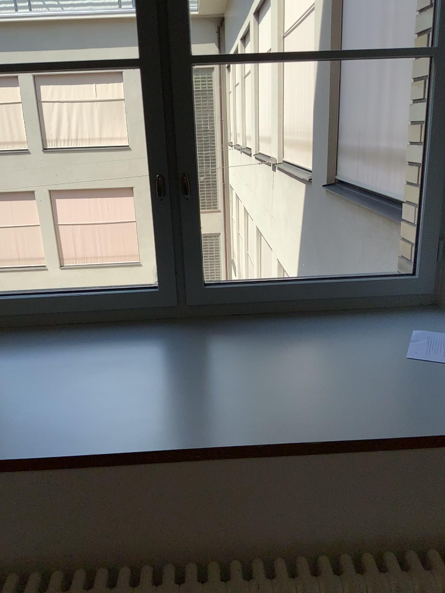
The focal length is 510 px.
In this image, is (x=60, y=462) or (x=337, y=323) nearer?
(x=60, y=462)

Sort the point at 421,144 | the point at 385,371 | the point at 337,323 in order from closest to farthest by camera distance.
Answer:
the point at 385,371 → the point at 337,323 → the point at 421,144

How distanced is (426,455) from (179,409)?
535 millimetres

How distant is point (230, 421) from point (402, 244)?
121cm

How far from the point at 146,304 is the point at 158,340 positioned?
21cm

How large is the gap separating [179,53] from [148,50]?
0.09 meters

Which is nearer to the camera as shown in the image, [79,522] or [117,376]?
[79,522]

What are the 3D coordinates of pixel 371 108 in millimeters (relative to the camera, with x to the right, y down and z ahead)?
(1143, -1446, 3898)

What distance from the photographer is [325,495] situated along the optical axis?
1.09m

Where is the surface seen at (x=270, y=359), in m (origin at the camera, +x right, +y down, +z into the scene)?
(0.13, 0.17, 1.40)

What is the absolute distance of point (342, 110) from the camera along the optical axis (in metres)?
4.12

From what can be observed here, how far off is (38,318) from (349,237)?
2.77 m

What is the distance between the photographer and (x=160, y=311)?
1.72m

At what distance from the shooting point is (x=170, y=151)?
1.55m

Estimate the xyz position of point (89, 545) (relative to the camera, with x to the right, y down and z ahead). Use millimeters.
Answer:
(-290, 541, 1110)

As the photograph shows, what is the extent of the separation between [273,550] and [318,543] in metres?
0.10

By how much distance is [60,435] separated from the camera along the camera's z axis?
1071mm

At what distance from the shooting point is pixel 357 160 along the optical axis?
4021 millimetres

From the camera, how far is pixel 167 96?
150cm

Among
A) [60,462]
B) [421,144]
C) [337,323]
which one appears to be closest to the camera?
[60,462]

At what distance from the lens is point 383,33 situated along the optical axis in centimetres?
362

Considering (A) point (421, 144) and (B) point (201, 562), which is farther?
(A) point (421, 144)

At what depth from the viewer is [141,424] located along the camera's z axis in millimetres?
1106
